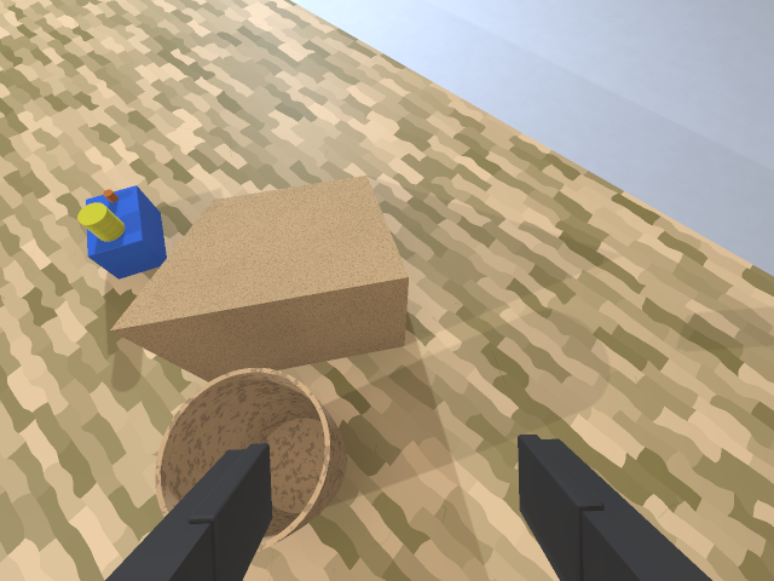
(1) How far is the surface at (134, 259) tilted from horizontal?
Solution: About 90°
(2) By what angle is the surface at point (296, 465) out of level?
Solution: About 0°
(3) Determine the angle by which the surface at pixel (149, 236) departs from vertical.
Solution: About 0°
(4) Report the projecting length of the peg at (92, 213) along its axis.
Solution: About 0.022 meters
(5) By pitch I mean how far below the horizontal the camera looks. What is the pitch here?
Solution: About 64°
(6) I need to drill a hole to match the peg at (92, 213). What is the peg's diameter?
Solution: About 0.021 meters
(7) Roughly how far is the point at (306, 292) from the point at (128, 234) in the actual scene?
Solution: About 0.202 meters
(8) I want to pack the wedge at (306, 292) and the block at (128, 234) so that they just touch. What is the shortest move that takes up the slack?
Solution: About 0.038 meters
